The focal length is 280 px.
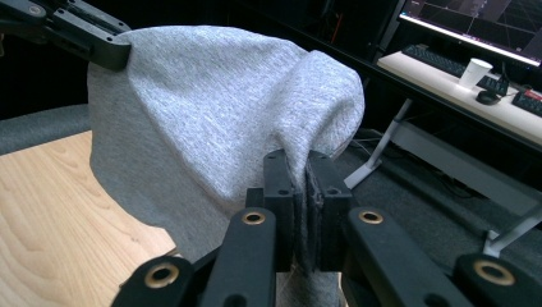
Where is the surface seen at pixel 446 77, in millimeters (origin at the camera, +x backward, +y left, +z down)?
(-1092, -698, -300)

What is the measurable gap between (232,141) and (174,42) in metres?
0.076

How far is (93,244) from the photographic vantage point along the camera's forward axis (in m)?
0.397

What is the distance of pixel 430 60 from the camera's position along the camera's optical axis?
116.7 centimetres

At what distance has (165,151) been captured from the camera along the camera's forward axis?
0.620 feet

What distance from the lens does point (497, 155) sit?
63.14 inches

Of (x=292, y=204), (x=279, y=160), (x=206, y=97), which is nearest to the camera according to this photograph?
(x=292, y=204)

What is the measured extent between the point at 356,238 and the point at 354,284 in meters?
0.017

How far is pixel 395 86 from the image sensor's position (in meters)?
0.944

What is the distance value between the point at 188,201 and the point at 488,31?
1.486 meters

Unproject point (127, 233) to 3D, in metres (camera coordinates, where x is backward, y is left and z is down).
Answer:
(-0.422, 0.218, 0.122)

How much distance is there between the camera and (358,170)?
5.515 feet

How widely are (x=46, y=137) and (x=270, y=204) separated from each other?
169.0 centimetres

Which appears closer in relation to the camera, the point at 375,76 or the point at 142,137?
the point at 142,137

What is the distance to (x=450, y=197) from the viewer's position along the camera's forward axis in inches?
68.40

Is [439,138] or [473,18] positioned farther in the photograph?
[439,138]

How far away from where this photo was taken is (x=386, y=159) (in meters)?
1.890

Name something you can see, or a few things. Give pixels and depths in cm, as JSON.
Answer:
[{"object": "paper cup", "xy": [476, 72], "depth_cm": 102.1}]
